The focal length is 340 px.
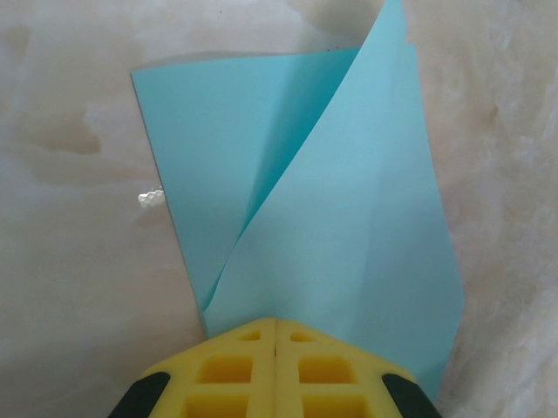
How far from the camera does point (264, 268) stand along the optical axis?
3.56 inches

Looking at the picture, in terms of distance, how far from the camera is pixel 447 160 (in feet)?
0.424

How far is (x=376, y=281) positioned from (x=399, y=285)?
12 millimetres

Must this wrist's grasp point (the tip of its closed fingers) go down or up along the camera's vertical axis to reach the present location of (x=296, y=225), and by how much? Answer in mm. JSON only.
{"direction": "up", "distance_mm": 30}

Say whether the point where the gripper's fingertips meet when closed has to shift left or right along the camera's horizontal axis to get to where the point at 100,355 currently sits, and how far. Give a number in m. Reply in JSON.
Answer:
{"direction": "left", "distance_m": 0.038}

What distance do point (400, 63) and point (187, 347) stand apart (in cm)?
10.6

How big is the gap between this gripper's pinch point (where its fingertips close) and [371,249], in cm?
4.1

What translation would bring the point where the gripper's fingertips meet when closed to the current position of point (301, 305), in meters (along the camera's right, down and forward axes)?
(0.007, -0.008, 0.004)

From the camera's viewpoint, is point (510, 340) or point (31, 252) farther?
point (510, 340)

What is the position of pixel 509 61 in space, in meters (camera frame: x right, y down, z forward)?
(0.101, -0.065, 0.146)

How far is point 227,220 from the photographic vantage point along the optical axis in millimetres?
84

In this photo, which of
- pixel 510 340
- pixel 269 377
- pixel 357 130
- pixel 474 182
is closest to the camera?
pixel 269 377

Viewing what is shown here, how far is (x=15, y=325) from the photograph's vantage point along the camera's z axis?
0.065 meters

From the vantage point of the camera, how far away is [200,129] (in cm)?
8.0

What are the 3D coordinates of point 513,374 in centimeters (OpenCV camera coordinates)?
(12.1, 8.2, 17.1)

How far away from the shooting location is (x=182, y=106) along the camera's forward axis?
7.8 cm

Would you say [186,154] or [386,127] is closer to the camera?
[186,154]

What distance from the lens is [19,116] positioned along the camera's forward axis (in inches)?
2.47

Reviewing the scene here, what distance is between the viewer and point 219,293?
85 mm

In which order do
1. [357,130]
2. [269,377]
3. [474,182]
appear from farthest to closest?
1. [474,182]
2. [357,130]
3. [269,377]

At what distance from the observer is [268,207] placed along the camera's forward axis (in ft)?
0.294

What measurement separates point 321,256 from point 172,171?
0.158 ft

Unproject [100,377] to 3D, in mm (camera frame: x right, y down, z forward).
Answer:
(-38, 36, 74)

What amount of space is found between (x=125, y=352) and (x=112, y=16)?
7.2 centimetres

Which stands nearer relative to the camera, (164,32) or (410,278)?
(164,32)

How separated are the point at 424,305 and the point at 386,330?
21 mm

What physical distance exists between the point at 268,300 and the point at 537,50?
170 millimetres
